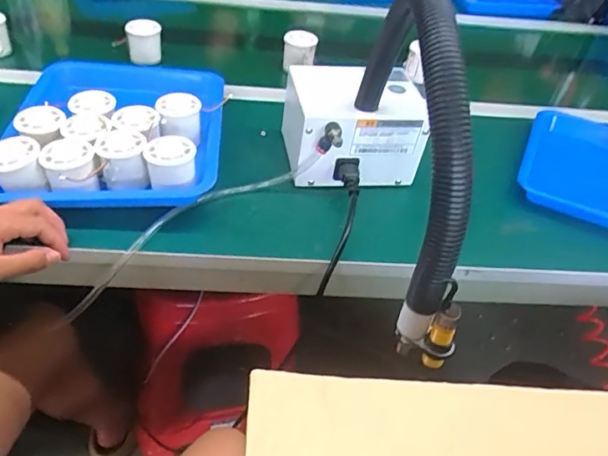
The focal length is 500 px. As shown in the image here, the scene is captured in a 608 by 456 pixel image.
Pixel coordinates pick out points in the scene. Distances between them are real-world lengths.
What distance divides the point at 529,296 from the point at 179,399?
0.861 metres

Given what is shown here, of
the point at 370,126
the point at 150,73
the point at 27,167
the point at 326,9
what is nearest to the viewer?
the point at 27,167

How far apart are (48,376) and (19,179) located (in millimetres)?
311

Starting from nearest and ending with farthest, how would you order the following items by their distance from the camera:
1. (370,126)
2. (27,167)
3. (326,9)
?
(27,167) → (370,126) → (326,9)

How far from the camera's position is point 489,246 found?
59.7cm

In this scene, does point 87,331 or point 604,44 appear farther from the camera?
point 604,44

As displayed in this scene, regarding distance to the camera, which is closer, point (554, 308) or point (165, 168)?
point (165, 168)

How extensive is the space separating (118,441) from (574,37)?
136.3 cm

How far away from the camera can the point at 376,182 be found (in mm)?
662

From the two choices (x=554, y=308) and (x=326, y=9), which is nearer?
(x=554, y=308)

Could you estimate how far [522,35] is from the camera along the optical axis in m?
1.227

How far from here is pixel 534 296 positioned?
615 millimetres

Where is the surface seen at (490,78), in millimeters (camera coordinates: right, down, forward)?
(444, -357, 1248)

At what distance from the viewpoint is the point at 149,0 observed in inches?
43.43

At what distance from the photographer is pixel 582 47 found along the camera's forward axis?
1223mm

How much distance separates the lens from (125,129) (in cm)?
58.4

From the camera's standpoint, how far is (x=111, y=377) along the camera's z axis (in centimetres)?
86.1

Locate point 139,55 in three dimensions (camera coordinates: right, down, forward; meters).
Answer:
(-0.277, -0.289, 0.835)

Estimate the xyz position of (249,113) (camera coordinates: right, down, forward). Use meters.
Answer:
(-0.083, -0.173, 0.759)

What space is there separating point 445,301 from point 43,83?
0.639 meters

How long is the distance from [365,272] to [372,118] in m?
0.180

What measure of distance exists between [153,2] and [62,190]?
2.464 feet

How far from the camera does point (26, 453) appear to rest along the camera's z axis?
80.9 centimetres
